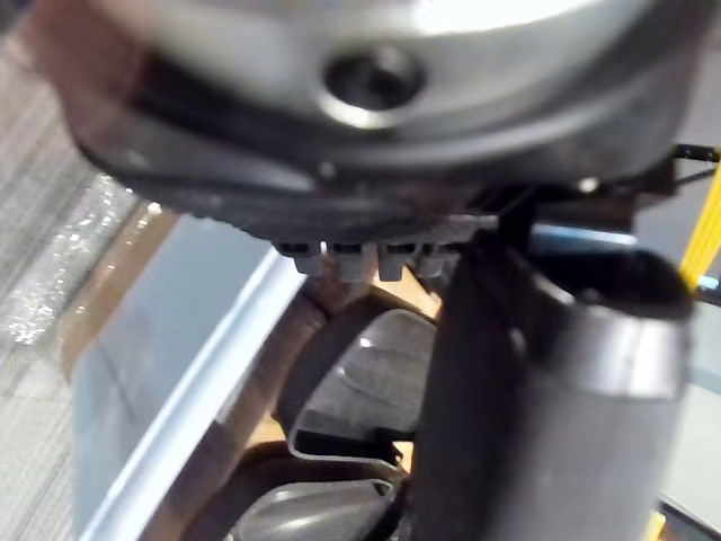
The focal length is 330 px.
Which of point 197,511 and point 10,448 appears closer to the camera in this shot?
point 197,511

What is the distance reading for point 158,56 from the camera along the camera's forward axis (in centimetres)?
3.9

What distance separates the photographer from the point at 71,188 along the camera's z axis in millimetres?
576

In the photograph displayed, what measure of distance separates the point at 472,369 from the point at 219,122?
0.166 feet

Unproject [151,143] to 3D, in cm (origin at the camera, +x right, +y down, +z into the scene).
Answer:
(-3.1, -2.0, 4.7)

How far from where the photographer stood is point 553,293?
0.043 m

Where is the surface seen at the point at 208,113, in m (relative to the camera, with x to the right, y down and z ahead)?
(-0.022, -0.022, 0.043)

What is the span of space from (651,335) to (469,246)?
2.9 centimetres

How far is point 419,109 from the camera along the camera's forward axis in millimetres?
42

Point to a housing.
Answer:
(372,384)

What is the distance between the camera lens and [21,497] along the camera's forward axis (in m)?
0.694

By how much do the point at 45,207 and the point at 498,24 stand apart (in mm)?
786

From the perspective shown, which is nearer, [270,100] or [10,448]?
[270,100]

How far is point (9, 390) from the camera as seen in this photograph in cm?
61.6

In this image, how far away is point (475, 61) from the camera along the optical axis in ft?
0.123

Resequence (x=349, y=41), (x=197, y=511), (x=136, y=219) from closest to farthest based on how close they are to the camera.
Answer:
(x=349, y=41), (x=197, y=511), (x=136, y=219)

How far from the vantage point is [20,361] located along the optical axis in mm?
613

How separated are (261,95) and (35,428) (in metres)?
0.978
